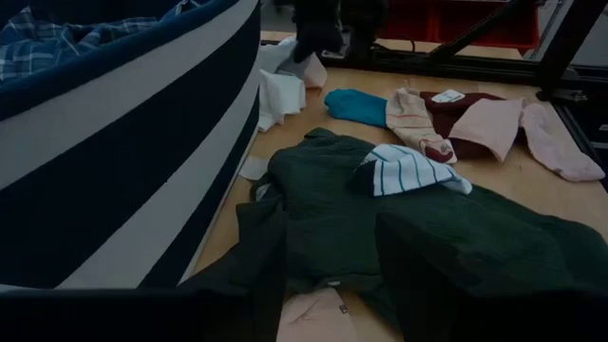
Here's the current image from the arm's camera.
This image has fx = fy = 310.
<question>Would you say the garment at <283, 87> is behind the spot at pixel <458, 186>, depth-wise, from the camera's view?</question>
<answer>Yep.</answer>
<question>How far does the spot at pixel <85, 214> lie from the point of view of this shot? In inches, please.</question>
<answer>5.9 inches.</answer>
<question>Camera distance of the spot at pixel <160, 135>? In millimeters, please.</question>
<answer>184 millimeters.</answer>
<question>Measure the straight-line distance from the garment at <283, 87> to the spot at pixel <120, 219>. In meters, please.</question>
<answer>0.361 meters.</answer>
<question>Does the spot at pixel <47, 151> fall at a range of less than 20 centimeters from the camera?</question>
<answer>Yep.</answer>
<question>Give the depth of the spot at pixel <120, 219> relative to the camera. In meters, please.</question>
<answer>0.176 meters.</answer>
